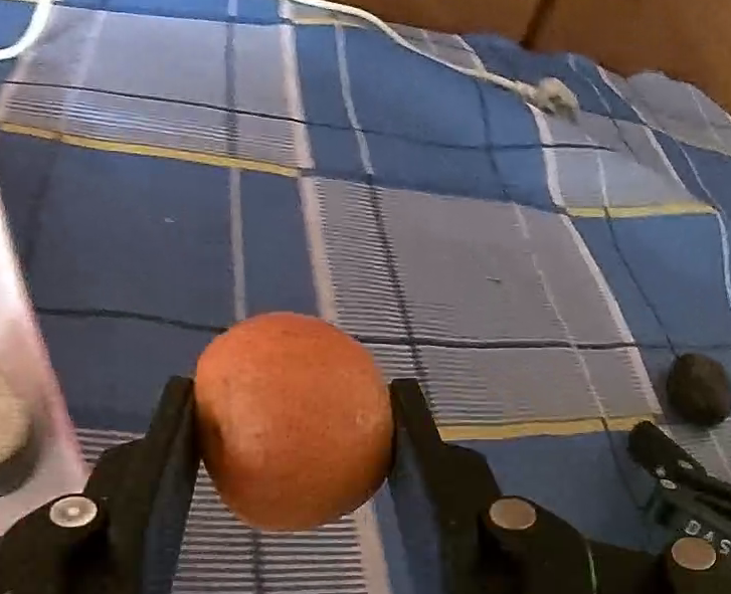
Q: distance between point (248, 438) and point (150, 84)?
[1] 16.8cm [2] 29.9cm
[2]
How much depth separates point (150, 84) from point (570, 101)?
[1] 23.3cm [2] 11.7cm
[2]
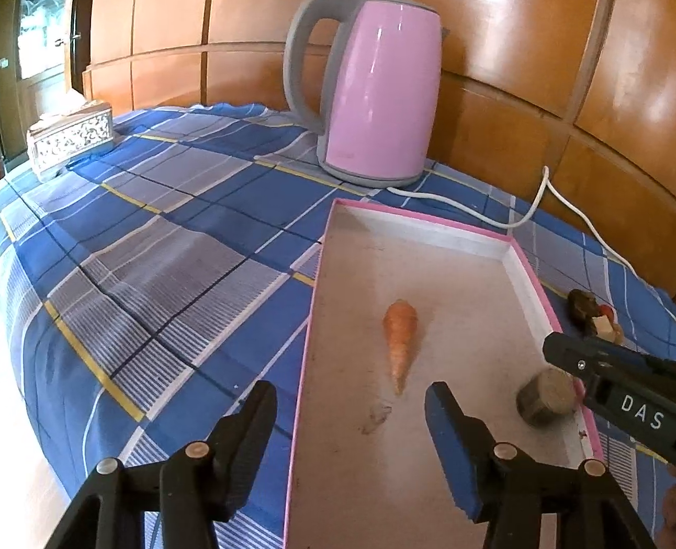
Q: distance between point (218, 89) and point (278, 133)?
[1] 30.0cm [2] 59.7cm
[1]
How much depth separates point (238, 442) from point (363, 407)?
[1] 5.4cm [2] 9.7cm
[2]
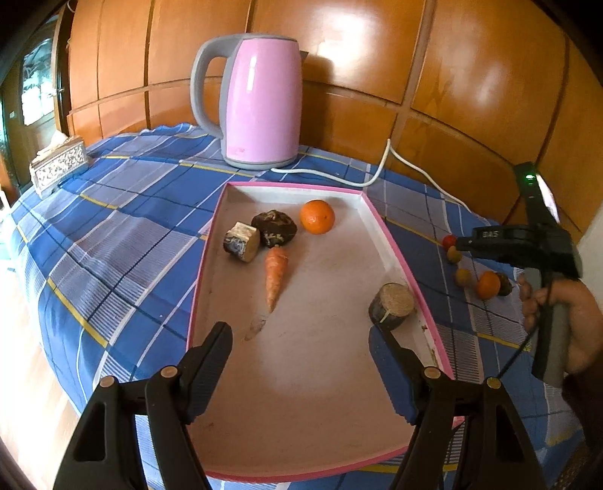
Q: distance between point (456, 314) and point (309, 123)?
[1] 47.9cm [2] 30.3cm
[1]
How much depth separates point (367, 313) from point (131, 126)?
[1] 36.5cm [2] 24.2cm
[1]
